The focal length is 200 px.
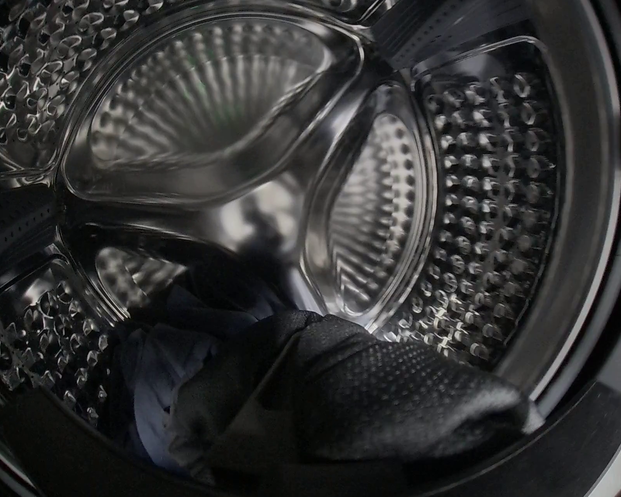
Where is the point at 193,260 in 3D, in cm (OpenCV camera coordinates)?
(-12.5, 1.5, 19.8)

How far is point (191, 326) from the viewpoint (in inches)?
7.24

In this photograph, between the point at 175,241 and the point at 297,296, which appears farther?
the point at 297,296

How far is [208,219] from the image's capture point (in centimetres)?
17.5

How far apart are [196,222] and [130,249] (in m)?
0.096

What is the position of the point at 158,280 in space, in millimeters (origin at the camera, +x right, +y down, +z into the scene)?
(-177, 41, 202)

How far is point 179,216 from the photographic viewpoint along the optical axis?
16.9cm

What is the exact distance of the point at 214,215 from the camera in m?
0.174

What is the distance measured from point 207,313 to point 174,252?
2.89 inches

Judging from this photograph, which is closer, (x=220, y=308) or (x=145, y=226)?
(x=145, y=226)

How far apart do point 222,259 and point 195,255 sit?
0.098ft

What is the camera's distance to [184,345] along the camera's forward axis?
0.153m

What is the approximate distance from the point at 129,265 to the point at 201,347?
13.2 cm

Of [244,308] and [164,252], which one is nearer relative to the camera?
[164,252]

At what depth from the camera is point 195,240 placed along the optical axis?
0.599 feet

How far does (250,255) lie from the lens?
19.7cm

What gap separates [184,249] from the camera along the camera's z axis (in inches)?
7.42

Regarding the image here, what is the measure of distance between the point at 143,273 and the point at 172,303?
0.170 ft

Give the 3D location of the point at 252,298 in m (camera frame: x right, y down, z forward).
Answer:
(-0.066, 0.057, 0.224)

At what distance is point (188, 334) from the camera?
0.163 metres

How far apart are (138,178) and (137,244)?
0.073 metres
